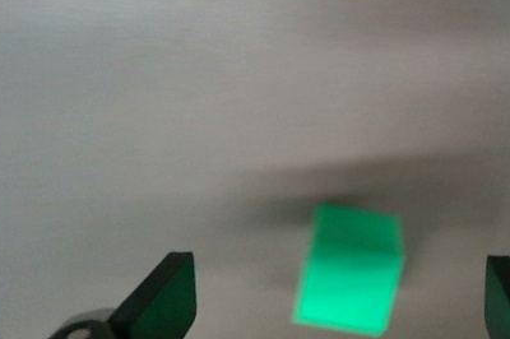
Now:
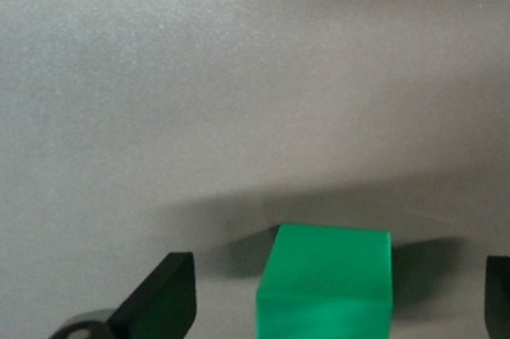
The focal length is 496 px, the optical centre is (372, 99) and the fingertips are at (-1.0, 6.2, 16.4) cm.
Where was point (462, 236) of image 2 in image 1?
[465, 206]
